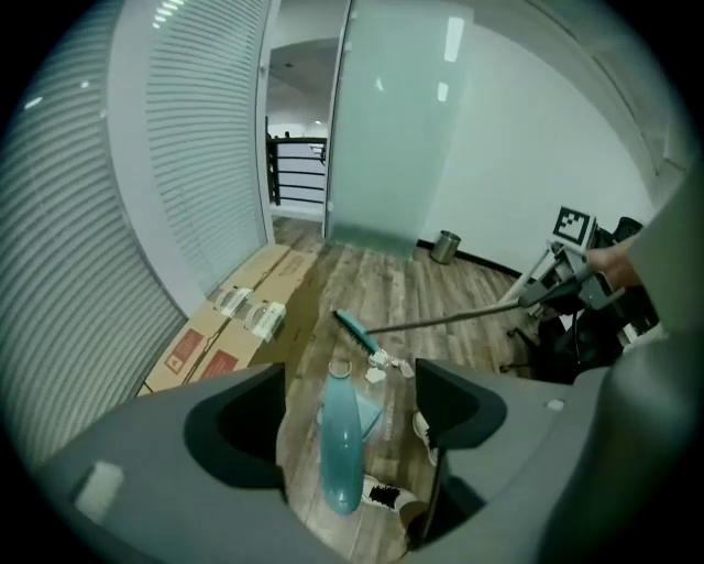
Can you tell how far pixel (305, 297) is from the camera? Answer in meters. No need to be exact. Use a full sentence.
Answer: The depth of pixel (305, 297) is 0.6 m.
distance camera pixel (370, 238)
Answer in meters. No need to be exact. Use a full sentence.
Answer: Relative to the camera, pixel (370, 238) sits at a depth of 1.6 m.
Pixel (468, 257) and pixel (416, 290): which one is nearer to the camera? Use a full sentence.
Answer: Between pixel (416, 290) and pixel (468, 257), the nearer to the camera turns out to be pixel (416, 290).
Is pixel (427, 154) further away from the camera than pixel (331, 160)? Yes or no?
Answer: no
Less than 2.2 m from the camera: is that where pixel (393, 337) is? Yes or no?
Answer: yes
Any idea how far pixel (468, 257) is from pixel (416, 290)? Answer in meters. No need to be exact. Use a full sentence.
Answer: The direct distance between pixel (468, 257) and pixel (416, 290) works out to 1.1 m.
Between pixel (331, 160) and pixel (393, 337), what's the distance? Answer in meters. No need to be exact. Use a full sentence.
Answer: In the real scene, pixel (331, 160) and pixel (393, 337) are separated by 1.5 m, point to point.
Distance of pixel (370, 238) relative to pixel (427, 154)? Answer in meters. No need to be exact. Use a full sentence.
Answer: A string stretched from pixel (427, 154) to pixel (370, 238) would measure 0.9 m.
